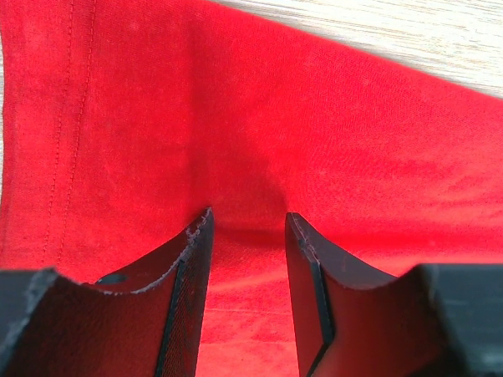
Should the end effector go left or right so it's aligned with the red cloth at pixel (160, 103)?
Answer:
Left
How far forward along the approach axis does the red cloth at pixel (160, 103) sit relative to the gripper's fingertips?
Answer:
Around 23mm
